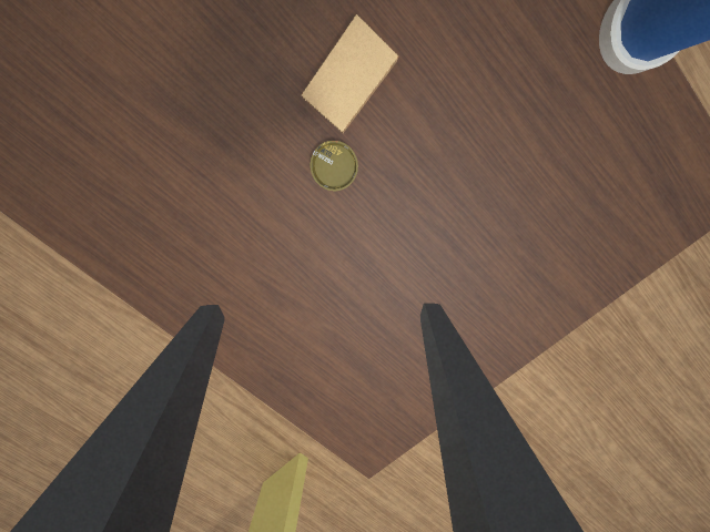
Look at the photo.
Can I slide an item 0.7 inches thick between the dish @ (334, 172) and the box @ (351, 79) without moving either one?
no
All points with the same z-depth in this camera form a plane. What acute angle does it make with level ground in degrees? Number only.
18
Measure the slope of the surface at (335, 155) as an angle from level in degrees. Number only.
0
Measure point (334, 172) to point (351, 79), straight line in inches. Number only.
4.1
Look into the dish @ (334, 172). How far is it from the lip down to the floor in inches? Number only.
0.3
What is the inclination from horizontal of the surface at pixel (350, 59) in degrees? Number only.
0
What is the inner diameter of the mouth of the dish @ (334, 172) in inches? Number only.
2.2
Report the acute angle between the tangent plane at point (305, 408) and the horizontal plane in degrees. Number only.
0
